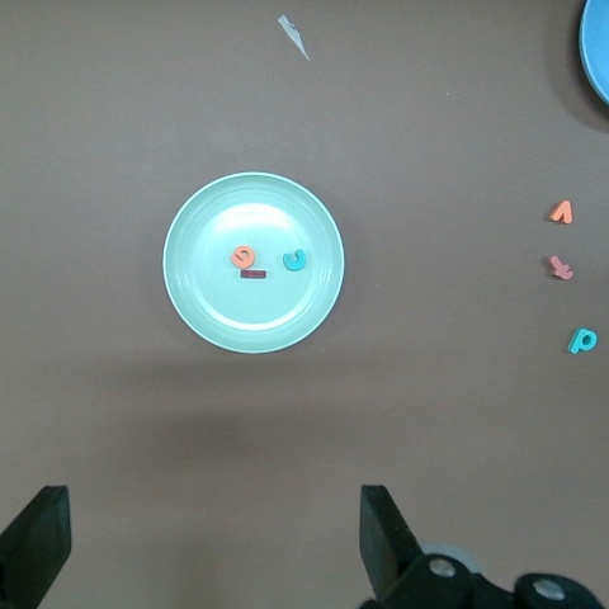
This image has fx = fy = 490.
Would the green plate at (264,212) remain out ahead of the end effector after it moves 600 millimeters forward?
nope
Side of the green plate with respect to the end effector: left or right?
Hmm, right.
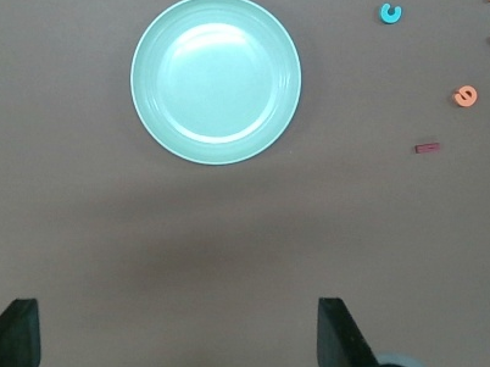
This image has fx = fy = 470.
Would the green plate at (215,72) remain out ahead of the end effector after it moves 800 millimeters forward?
nope
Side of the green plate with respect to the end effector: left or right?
Hmm, right.
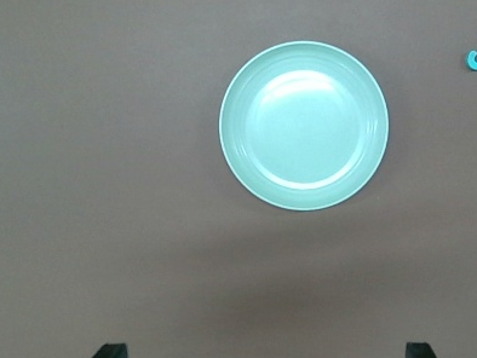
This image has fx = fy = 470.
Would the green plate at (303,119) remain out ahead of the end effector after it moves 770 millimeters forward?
nope
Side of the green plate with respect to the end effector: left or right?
Hmm, right.
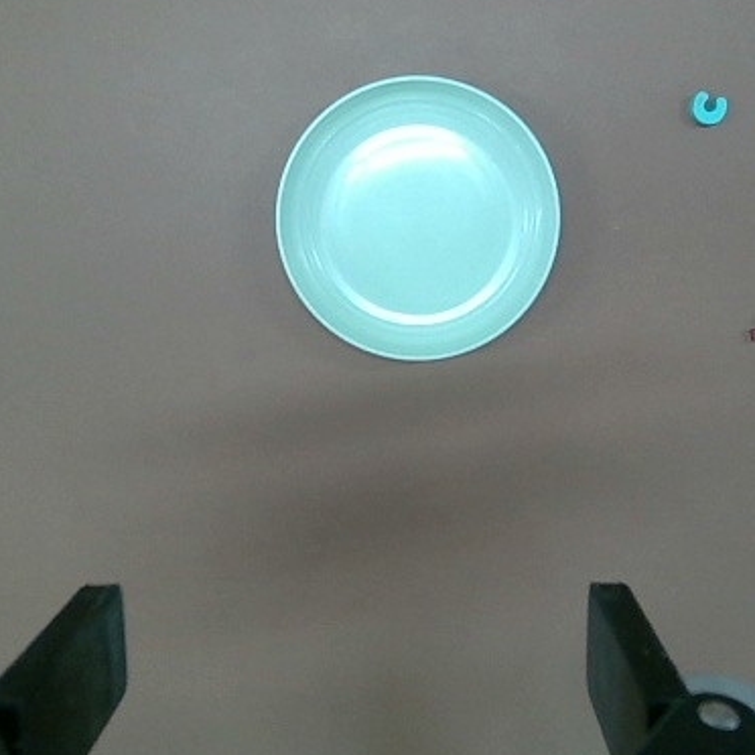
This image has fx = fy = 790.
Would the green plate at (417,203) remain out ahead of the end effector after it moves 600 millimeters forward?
nope
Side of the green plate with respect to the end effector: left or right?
Hmm, right.
